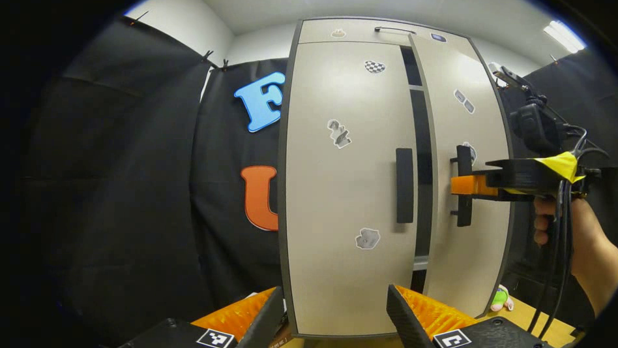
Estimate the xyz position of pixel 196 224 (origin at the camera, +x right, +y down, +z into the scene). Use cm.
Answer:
(-50.5, 22.8, 80.3)

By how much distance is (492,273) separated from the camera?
0.925 ft

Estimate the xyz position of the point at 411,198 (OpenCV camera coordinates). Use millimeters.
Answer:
(169, 43, 314)

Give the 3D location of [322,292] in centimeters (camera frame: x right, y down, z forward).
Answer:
(1.8, 26.4, 35.2)

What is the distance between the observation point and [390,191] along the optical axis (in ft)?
1.156

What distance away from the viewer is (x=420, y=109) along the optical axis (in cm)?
36.0

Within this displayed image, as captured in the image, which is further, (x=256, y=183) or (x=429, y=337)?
(x=256, y=183)

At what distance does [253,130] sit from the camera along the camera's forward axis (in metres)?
0.886

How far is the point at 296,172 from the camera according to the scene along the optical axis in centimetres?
38.1

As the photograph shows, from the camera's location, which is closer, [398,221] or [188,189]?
[398,221]

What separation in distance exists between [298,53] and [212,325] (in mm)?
530

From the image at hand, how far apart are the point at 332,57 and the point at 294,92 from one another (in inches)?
5.24

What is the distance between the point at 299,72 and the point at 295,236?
38.2 cm

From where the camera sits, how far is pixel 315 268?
359mm

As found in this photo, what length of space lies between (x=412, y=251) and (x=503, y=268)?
0.890 ft

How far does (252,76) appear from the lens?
0.927 meters

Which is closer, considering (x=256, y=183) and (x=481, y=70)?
(x=481, y=70)

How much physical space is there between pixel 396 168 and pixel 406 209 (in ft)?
0.265

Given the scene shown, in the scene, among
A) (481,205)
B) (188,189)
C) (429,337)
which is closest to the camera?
(429,337)

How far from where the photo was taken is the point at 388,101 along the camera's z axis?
37.1 centimetres

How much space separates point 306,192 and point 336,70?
29.7cm

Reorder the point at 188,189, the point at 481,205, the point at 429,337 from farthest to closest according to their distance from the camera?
the point at 188,189 → the point at 481,205 → the point at 429,337

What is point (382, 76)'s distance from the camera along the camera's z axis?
38.0 centimetres
